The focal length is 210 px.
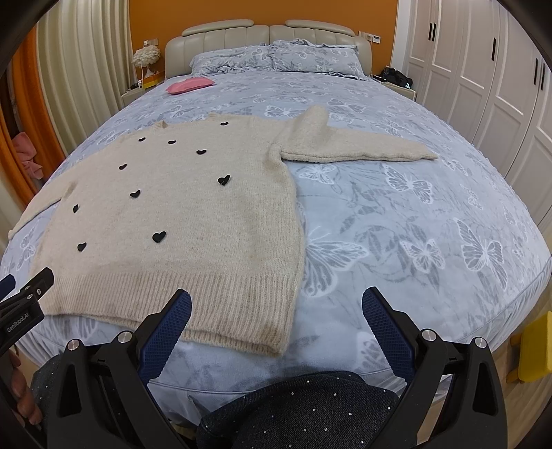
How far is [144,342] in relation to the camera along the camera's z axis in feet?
0.202

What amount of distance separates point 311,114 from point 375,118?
331 millimetres

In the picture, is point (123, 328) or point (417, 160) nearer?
point (123, 328)

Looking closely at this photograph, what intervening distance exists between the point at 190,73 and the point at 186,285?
6.284ft

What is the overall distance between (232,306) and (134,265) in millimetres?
135

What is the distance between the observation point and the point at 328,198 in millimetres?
303

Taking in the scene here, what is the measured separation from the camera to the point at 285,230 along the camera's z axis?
0.232m

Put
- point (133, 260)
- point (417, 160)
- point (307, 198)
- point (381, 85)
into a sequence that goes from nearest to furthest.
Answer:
1. point (133, 260)
2. point (307, 198)
3. point (417, 160)
4. point (381, 85)

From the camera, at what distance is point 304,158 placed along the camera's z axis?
0.349 m

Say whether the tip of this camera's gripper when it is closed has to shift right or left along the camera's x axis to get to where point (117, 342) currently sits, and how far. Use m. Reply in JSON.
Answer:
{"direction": "left", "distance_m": 0.063}

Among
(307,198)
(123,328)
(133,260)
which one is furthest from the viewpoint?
(307,198)

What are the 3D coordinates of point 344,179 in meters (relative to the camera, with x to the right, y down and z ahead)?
(0.110, -0.088, 0.334)

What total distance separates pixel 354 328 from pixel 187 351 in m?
0.161

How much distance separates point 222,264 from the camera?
21.9cm

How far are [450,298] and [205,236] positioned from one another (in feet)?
1.031

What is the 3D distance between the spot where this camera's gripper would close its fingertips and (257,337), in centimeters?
6.6

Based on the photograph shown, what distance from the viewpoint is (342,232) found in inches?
10.30

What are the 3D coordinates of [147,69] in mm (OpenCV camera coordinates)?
(-1331, -1666, 1401)

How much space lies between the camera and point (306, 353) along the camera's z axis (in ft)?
0.557

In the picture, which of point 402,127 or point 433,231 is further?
point 402,127

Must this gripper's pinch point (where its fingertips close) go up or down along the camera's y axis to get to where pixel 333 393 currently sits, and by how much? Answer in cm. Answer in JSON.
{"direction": "down", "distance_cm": 8.1}

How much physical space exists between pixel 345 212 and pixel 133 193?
338mm

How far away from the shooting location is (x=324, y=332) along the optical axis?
182 mm

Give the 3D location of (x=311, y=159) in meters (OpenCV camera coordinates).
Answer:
(0.058, -0.126, 0.351)

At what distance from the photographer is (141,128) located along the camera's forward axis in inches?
20.87

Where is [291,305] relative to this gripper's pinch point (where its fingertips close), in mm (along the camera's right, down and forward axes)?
(11, 29, 55)

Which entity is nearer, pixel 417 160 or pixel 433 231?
pixel 433 231
